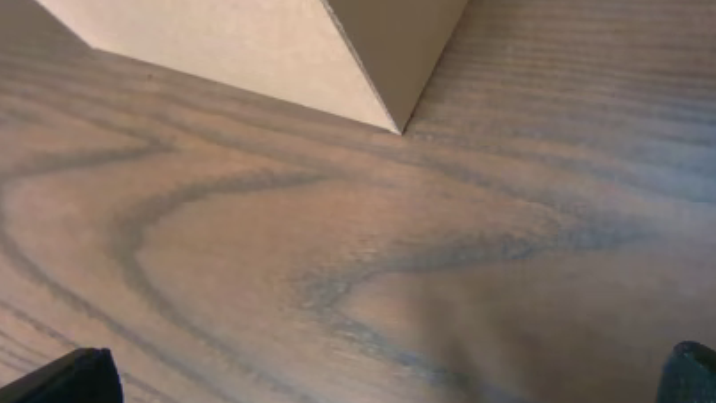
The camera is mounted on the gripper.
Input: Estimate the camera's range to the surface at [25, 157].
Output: That's 29.1 centimetres.
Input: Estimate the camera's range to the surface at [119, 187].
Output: That's 26.0 centimetres.
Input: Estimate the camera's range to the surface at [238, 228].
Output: That's 22.9 centimetres.
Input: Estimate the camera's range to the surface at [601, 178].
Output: That's 18.7 centimetres.
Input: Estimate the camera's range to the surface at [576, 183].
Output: That's 18.9 centimetres.
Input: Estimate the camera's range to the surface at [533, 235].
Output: That's 18.7 centimetres.
